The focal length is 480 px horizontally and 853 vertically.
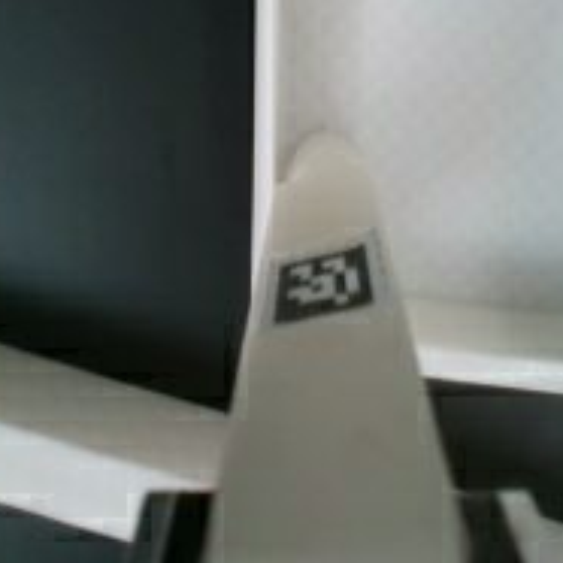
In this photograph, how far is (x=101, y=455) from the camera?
0.567 ft

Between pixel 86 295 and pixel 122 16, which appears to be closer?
pixel 122 16

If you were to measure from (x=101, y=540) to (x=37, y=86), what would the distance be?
11.8 cm

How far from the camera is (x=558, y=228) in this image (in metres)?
0.183

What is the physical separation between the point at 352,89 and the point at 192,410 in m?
0.101

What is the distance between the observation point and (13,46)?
0.601 ft

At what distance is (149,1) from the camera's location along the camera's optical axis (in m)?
0.176

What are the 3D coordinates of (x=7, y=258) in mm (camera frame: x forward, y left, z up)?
(202, 113, 5)

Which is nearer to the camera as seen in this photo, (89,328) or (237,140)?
(237,140)

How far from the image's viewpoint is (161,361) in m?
0.208

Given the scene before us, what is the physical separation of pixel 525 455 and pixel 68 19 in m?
0.211

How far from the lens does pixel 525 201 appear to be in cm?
18.2

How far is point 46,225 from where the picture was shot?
19.8cm

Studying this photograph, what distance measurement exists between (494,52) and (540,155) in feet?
0.097

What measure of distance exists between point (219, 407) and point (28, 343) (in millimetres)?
82

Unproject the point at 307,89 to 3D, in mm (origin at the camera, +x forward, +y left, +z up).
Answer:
(178, -10, 41)

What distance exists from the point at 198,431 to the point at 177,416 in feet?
0.039

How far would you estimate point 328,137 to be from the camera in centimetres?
17.7

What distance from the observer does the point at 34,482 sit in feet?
0.584

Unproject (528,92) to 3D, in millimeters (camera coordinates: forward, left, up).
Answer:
(173, -91, 39)

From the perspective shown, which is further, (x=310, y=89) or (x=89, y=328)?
(x=89, y=328)
